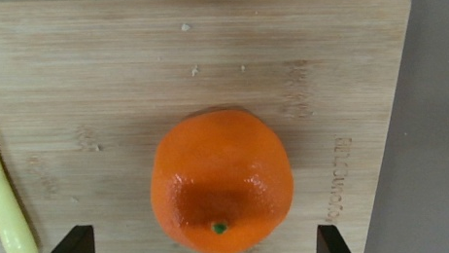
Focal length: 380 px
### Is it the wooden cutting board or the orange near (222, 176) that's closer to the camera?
Of the wooden cutting board and the orange near (222, 176), the shallower in depth is the orange.

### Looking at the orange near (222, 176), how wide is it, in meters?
The breadth of the orange near (222, 176) is about 0.070 m.

